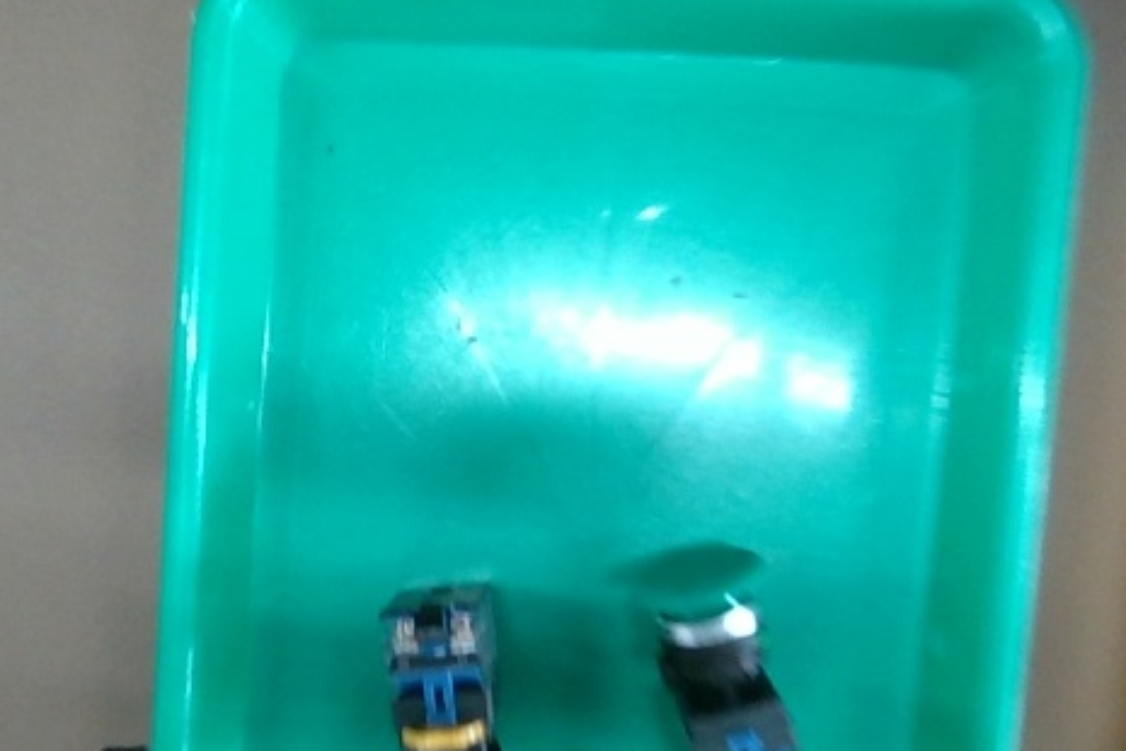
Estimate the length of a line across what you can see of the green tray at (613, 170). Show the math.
Real size: about 24.7 cm
Edges: (168, 468), (1041, 515)
Size in the image = sqrt((1041 - 168)^2 + (515 - 468)^2) = 874 px
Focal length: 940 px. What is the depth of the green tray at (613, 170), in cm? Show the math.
Depth = focal length * real size / size in the image = 940 * 24.7 / 874 = 26.6 cm
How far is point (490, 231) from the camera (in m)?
0.29
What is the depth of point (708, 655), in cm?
25.3
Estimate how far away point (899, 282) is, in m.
0.28
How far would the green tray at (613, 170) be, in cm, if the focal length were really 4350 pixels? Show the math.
Depth = focal length * real size / size in the image = 4350 * 24.7 / 874 = 122.9 cm
